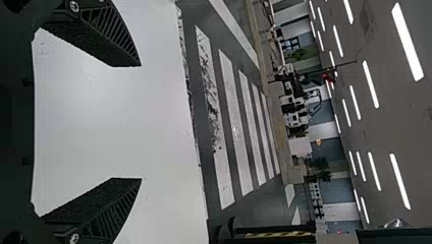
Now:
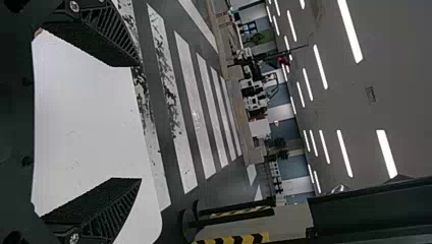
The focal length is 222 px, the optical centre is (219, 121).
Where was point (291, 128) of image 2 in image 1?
[335, 148]
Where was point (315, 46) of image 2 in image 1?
[364, 62]
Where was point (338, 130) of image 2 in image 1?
[392, 154]
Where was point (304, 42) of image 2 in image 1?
[351, 58]
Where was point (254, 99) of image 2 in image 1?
[294, 115]
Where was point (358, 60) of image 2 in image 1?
[417, 78]
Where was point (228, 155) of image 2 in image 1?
[266, 172]
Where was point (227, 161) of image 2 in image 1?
[265, 179]
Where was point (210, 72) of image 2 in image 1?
[251, 89]
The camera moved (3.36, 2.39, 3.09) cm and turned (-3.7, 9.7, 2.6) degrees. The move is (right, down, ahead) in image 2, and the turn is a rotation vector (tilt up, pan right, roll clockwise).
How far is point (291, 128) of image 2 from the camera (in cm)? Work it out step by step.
Match in image 1: (335, 148)
Lens distortion: small
With the camera's turn undone = (335, 148) rotated by (3.7, -9.7, -2.6) degrees = (291, 128)
Disparity in x = 291 − 291 = 0 px, too small to triangulate
Depth ≈ 1471.4 cm
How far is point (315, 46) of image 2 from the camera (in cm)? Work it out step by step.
Match in image 1: (364, 62)
Lens distortion: small
With the camera's turn undone = (364, 62) rotated by (3.7, -9.7, -2.6) degrees = (315, 47)
Disparity in y = 47 − 46 = 1 px, too small to triangulate
Depth ≈ 610.6 cm
